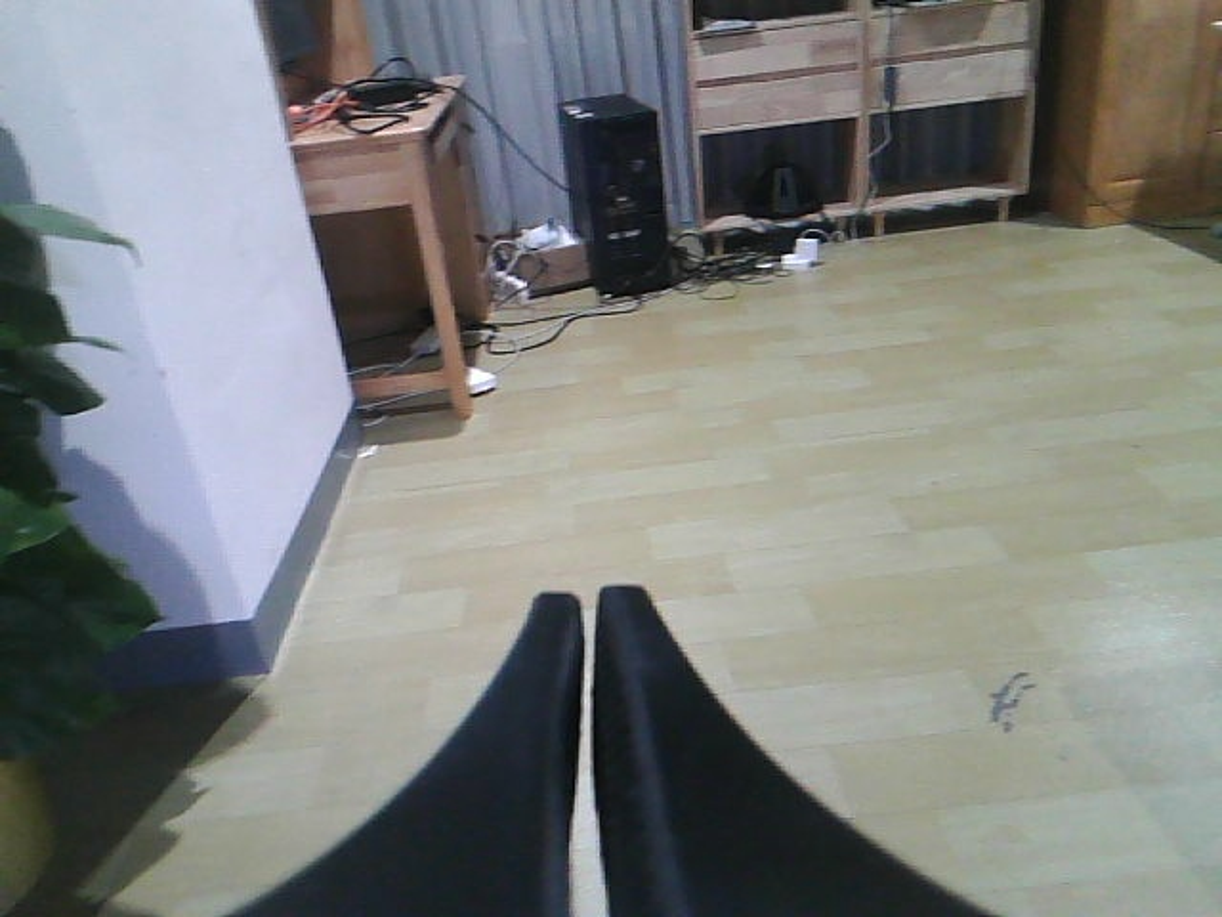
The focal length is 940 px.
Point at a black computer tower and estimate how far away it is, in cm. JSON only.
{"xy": [608, 132], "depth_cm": 295.0}
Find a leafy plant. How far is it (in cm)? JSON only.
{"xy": [69, 602], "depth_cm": 112.7}
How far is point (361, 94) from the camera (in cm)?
250.4
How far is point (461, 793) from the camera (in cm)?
7.4
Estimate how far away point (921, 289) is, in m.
2.948
